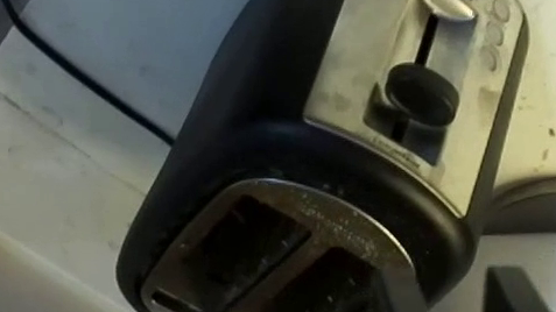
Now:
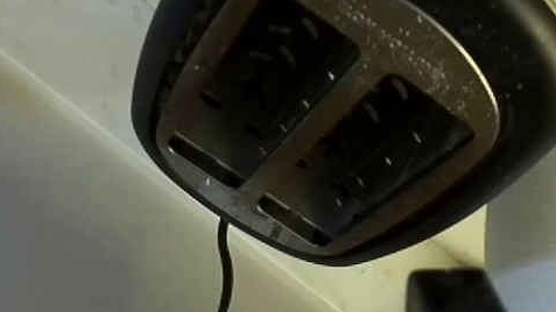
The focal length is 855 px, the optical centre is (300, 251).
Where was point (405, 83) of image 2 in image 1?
[345, 252]
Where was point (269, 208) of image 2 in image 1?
out of view
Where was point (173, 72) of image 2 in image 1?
[160, 247]
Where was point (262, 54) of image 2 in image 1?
[232, 232]
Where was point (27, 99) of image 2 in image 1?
out of view
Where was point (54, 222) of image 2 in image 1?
out of view
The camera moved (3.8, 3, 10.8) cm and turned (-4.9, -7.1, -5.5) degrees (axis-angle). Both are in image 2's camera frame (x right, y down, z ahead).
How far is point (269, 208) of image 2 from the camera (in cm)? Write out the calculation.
Same point in image 1: out of view, so can't triangulate
Depth ≈ 43.8 cm
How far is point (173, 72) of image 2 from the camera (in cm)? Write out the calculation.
Same point in image 1: (160, 247)
Lens distortion: small
Without the rotation = (160, 247) rotated by (4.9, 7.1, 5.5) degrees = (271, 166)
Parallax in x = 271 - 173 = 98 px
Pixels from centre = 271 - 300 = -29 px
Depth = (focal length * move right - pixels from centre * move ahead) / parallax = (855 * 3.8 - (-29) * 10.8) / 98 = (3249 - (-313.2)) / 98 = 3562.2 / 98 = 36.3 cm
